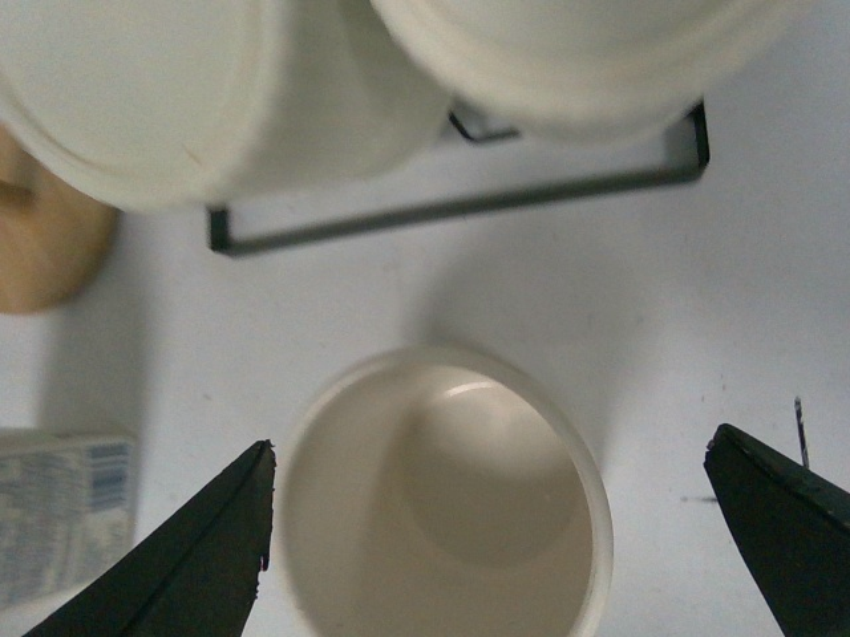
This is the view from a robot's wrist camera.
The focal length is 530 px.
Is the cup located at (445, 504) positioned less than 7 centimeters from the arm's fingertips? No
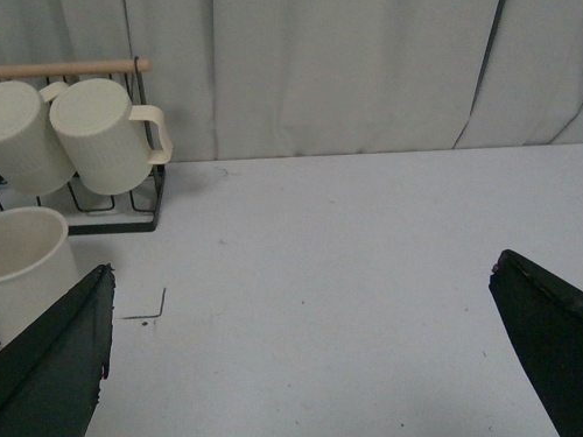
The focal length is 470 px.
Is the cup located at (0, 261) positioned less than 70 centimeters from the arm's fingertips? Yes
